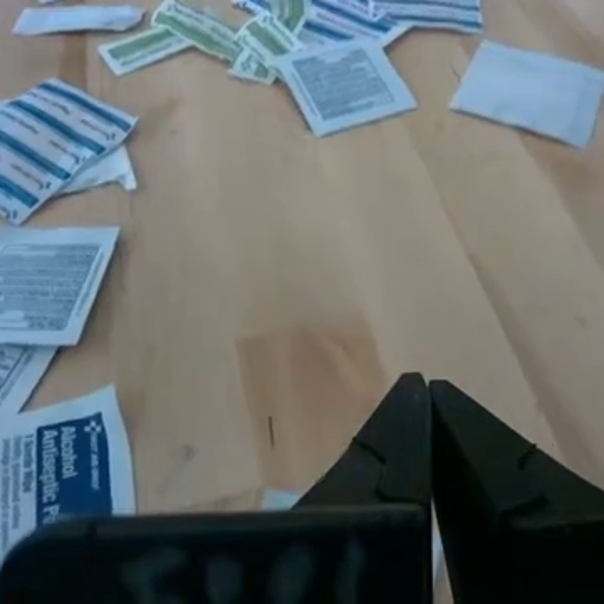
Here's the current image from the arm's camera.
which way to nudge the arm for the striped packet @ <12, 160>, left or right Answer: left
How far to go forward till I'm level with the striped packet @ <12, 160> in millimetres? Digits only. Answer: 121
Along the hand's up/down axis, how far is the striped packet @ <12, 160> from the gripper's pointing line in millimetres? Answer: up by 37
